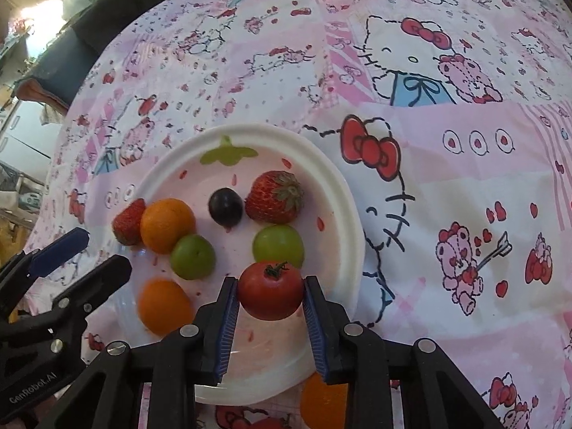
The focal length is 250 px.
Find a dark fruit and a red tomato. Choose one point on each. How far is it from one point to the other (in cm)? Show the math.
Dark fruit: pixel (224, 205), depth ≈ 17.4 cm
Red tomato: pixel (269, 288), depth ≈ 10.2 cm
Difference across the image ≈ 5.1 cm
Depth difference = 17.4 - 10.2 = 7.2 cm
Total distance = √(difference across the image² + depth difference²) = √(5.1² + 7.2²) = 8.8 cm
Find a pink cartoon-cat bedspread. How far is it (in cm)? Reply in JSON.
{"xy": [447, 83], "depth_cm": 12.8}
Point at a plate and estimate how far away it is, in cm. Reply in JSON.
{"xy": [271, 357], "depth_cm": 13.4}
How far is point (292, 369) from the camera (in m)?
0.117
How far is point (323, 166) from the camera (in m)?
0.144
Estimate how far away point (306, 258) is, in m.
0.152
